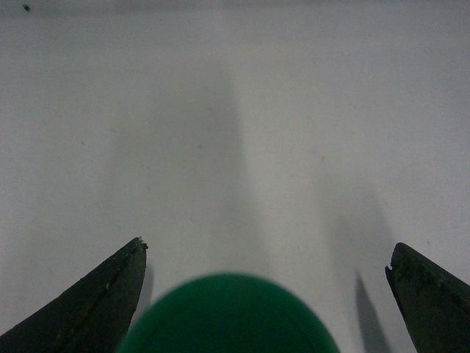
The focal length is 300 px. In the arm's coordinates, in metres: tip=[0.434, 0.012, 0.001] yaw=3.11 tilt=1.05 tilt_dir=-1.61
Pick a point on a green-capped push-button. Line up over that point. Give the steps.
Green-capped push-button: at (229, 315)
Spot straight below the gripper: (262, 270)
Offset right in the picture: about -0.011 m
Offset up in the picture: about -0.022 m
Picture right, in the arm's axes = (cos(yaw), sin(yaw)) = (cos(3.11), sin(3.11)) = (-1.000, 0.032)
Picture up, in the arm's axes = (-sin(yaw), cos(yaw)) = (-0.032, -1.000)
Move = offset right * picture right + offset up * picture up = -0.011 * (-1.000, 0.032) + (-0.022) * (-0.032, -1.000) = (0.012, 0.022) m
New position = tip + move = (0.434, 0.012) + (0.012, 0.022) = (0.446, 0.034) m
Length of the move = sqrt(0.012^2 + 0.022^2) = 0.025 m
Lined up before the move (within 0.02 m)? 0.025 >= 0.02, so no
